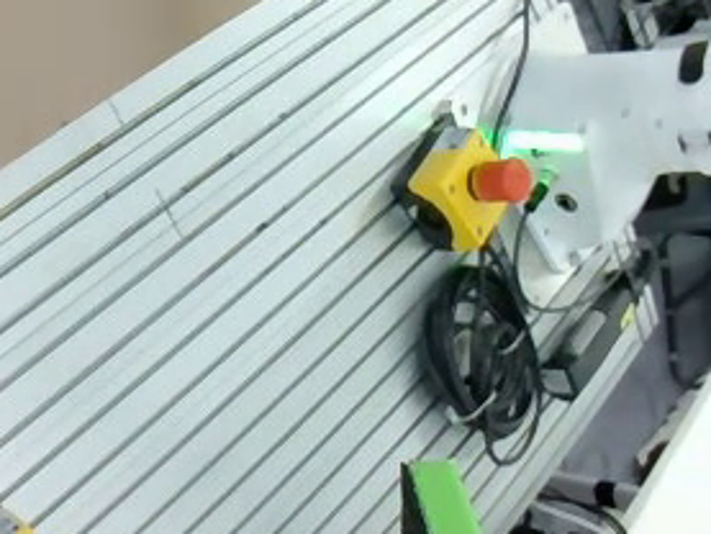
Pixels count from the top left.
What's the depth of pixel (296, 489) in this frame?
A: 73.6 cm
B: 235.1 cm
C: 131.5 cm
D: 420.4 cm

A: 73.6 cm

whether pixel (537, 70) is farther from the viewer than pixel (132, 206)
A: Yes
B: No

A: Yes

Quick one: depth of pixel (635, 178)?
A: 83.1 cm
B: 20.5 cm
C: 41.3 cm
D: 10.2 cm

A: 83.1 cm

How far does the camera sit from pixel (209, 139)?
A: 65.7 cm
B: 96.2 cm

A: 65.7 cm

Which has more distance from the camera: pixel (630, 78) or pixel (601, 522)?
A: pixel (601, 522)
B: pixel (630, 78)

A: pixel (601, 522)

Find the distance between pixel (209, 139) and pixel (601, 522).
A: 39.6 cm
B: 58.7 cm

B: 58.7 cm

